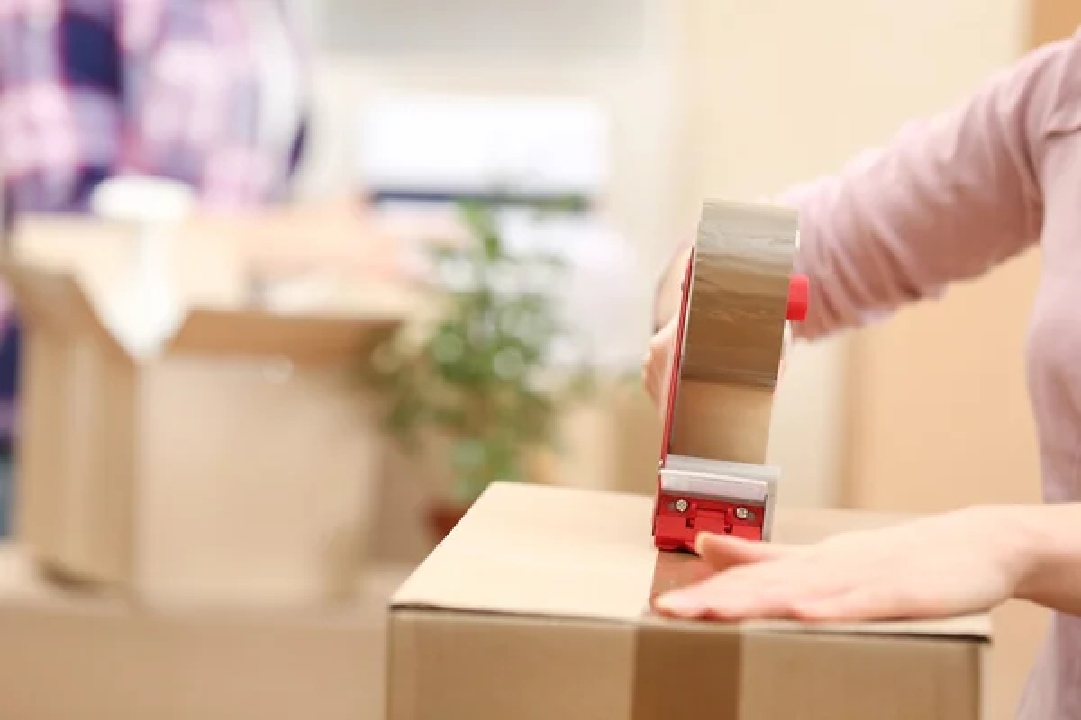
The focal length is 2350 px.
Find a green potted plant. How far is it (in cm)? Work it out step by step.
Location: (478, 366)
Endpoints: (442, 535), (492, 211)
Span in the image = √((492 - 442)² + (535 - 211)²) = 328 px
Actual span ≈ 38.0 cm
Distance from the camera = focal length × actual span / span in the image = 2350 × 38.0 / 328 = 272.3 cm
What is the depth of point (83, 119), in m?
3.745
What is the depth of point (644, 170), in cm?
346.6
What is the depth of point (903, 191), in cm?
145.8
